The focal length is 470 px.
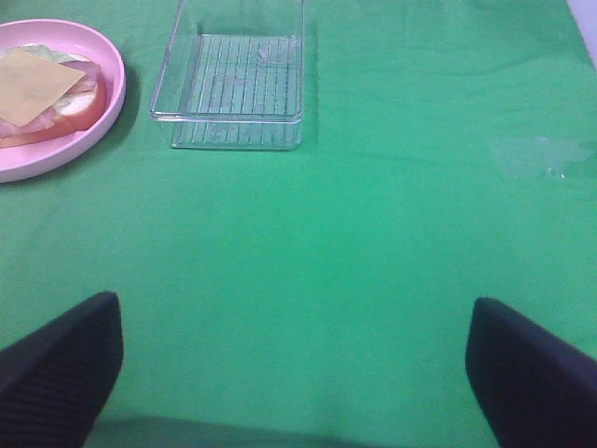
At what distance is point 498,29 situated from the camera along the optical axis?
0.540 meters

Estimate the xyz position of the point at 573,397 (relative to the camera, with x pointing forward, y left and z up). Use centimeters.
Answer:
(8.2, -4.8, -3.3)

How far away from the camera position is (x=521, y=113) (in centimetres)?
46.1

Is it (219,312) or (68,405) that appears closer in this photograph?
(68,405)

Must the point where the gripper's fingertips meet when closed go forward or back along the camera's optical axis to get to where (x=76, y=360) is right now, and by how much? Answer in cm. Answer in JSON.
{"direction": "back", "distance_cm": 2.4}

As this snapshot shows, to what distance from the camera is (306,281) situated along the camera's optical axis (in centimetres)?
35.4

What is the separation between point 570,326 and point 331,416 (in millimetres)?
183

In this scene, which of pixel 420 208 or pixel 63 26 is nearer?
pixel 420 208

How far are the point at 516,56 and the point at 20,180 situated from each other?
50.7 centimetres

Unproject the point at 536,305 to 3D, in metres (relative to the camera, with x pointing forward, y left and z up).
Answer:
(0.345, -0.174, -0.072)

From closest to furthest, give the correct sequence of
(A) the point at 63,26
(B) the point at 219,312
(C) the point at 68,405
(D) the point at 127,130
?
1. (C) the point at 68,405
2. (B) the point at 219,312
3. (D) the point at 127,130
4. (A) the point at 63,26

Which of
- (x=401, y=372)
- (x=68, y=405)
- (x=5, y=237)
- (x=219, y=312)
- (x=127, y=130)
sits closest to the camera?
(x=68, y=405)

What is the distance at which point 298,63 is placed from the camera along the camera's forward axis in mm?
501

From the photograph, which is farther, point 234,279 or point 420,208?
point 420,208

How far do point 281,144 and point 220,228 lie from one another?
10.3 centimetres

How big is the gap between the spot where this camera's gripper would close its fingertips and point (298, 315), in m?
0.223

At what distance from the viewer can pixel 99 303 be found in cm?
10.6

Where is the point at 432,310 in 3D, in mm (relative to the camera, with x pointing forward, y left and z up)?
(341, -97, -75)

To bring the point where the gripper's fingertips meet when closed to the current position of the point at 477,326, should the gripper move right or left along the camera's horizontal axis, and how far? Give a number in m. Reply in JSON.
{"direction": "right", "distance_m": 0.044}

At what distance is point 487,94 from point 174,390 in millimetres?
396

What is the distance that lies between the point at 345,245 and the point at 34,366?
0.302 meters

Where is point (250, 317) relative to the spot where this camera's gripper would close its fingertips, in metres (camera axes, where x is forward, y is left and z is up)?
(0.217, 0.035, -0.049)

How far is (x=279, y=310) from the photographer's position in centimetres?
34.0

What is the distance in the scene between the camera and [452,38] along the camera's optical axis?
529 mm

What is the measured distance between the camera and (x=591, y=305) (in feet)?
1.133

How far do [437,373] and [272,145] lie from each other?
23.7 cm

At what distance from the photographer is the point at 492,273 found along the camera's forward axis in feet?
1.178
